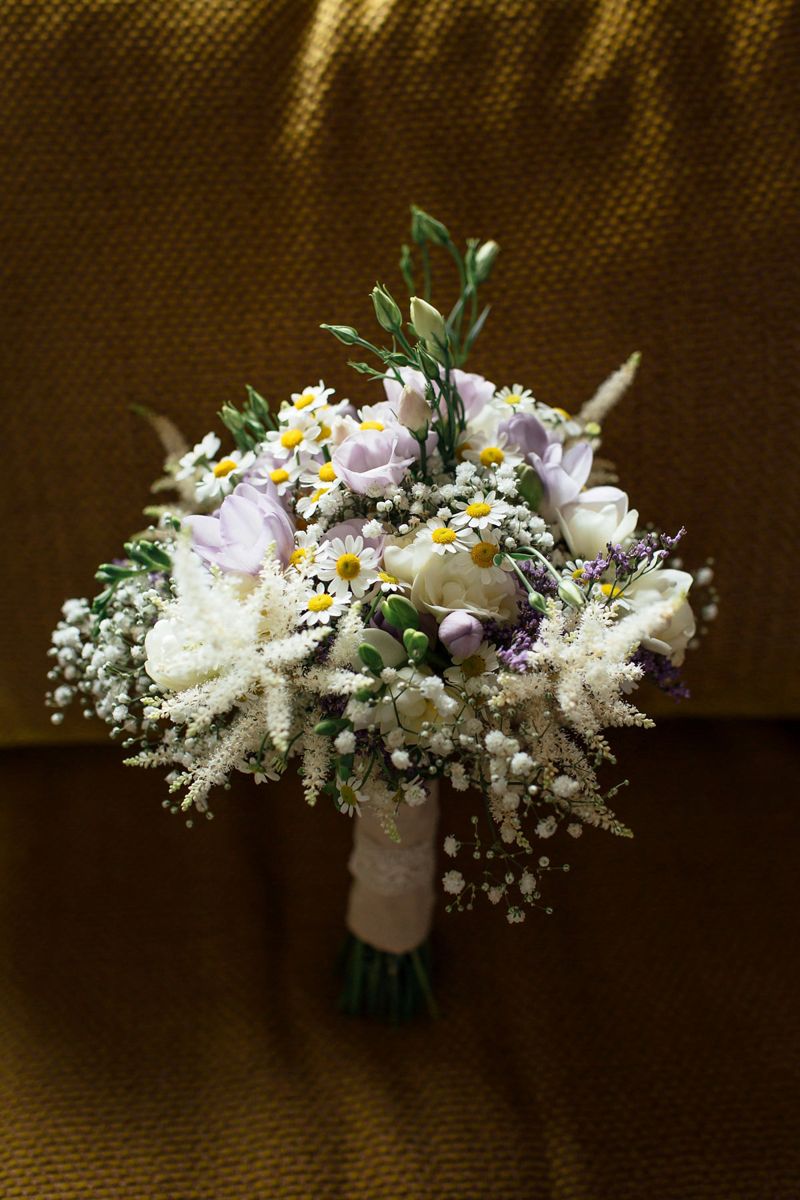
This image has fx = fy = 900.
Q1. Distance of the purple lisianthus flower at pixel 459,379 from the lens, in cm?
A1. 43.6

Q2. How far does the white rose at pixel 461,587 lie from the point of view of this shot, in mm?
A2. 397

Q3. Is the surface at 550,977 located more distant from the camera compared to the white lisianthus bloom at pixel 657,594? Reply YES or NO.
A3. YES.

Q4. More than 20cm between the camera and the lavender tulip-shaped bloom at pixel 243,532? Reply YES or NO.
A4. YES.

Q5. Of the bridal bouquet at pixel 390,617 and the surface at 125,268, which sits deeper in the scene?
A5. surface at 125,268

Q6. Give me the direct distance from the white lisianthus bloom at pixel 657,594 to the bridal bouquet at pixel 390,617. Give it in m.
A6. 0.130

